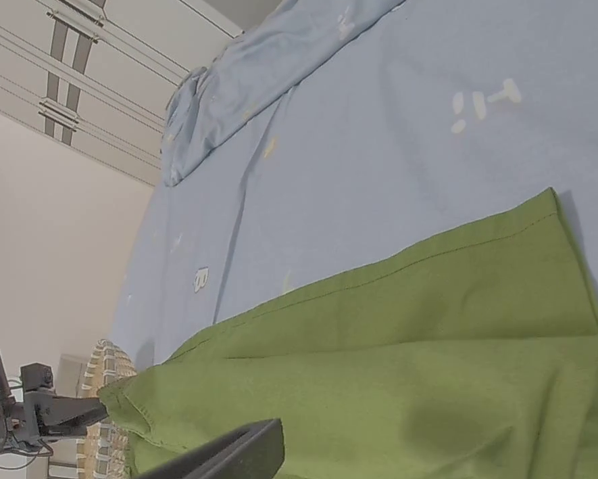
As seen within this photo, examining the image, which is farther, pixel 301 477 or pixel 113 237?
pixel 113 237

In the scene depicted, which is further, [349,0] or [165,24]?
[165,24]

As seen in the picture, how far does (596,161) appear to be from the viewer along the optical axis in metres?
0.115

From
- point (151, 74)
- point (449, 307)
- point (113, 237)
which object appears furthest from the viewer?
point (113, 237)

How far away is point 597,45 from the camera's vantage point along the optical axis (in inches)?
5.18

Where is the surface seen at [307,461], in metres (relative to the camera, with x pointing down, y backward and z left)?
(0.099, -0.145, 0.002)

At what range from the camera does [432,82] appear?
238 mm

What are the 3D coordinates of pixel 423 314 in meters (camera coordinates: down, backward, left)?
(0.037, -0.159, -0.058)

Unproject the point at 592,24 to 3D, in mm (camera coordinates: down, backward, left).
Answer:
(-136, -138, -159)

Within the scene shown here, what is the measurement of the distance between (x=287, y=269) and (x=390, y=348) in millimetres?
164

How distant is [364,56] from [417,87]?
5.21 inches

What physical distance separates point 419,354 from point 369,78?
0.278 metres

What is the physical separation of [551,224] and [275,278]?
9.07 inches

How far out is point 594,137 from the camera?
12.0cm

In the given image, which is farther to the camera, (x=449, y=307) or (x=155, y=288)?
(x=155, y=288)

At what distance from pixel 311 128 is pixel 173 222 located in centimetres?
49.8

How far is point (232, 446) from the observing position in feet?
0.264

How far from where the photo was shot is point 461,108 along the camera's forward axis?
20.2 cm

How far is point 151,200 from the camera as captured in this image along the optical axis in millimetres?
1252

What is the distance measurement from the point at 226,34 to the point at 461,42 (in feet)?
3.668

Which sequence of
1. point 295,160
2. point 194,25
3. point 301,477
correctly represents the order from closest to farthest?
point 301,477
point 295,160
point 194,25

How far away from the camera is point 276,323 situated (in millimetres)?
266

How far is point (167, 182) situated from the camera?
0.950 meters
